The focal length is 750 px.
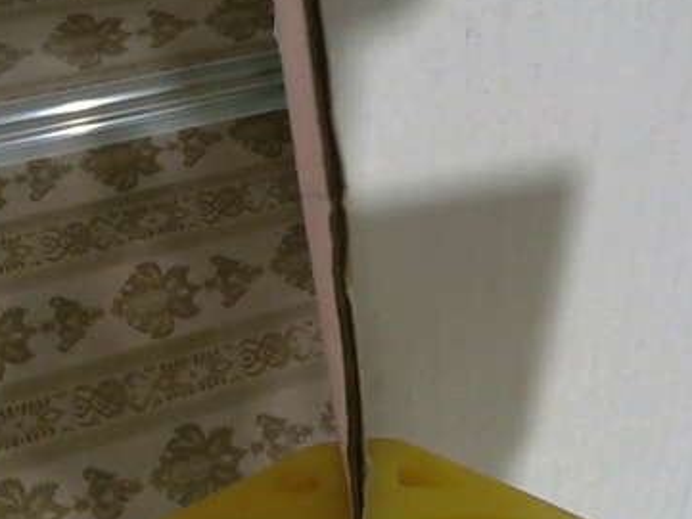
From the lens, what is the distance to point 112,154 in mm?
675

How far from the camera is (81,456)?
22.76 inches

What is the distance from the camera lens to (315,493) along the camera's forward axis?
8.1 cm

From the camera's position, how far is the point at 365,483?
8.2 centimetres

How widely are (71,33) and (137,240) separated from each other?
0.591 ft

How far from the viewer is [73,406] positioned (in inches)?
23.27

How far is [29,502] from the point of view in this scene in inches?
22.10

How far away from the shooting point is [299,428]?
0.61 m

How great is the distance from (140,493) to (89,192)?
0.849ft

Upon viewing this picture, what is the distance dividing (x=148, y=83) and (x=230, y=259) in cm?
17.9

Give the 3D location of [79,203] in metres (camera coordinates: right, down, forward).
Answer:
(-0.233, -0.049, 0.653)

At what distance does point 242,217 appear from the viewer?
2.203ft

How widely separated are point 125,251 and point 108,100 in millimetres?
139

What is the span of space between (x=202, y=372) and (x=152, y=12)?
297 millimetres

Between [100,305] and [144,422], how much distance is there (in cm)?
10.4

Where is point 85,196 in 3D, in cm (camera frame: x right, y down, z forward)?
(-22.9, -5.6, 65.6)

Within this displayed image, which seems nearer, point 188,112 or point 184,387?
point 184,387

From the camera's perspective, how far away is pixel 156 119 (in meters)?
0.68

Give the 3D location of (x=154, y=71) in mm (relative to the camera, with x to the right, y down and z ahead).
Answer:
(-175, -171, 671)

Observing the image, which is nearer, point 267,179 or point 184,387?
point 184,387
